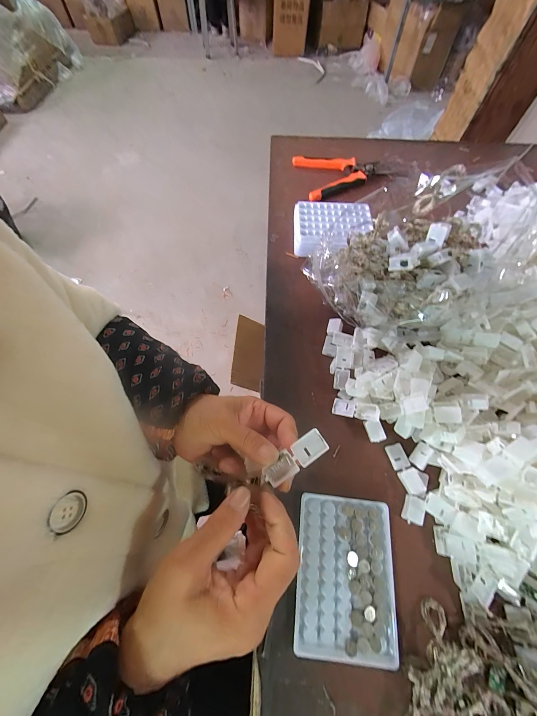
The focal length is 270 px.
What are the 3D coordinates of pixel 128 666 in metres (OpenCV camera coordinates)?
(-0.083, 0.183, 0.159)

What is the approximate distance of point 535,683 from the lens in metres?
0.219

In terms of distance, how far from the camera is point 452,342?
0.358 metres

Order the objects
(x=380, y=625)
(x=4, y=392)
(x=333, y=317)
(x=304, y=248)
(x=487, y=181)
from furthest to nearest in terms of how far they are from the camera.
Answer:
(x=487, y=181)
(x=304, y=248)
(x=333, y=317)
(x=380, y=625)
(x=4, y=392)

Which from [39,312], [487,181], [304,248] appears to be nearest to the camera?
[39,312]

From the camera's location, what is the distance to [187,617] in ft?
0.515

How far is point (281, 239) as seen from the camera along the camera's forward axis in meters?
0.473

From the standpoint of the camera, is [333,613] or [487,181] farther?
[487,181]

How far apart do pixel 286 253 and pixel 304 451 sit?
353 mm

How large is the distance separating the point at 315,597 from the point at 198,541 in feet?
0.549

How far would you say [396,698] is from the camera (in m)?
0.233

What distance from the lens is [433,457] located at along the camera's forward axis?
305 mm

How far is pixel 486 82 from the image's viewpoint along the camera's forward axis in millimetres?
924

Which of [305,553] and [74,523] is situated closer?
[74,523]

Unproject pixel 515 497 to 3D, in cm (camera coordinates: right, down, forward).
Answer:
(23.7, 13.3, 25.7)

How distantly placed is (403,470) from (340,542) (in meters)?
0.106

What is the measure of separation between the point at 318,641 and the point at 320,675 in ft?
0.075

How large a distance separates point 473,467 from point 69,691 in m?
0.353

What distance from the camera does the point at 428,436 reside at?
0.306 meters

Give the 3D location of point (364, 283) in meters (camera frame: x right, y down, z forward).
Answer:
(0.119, -0.092, 0.331)

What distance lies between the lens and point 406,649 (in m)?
0.246

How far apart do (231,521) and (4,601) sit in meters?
0.117

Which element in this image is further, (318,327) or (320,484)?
(318,327)
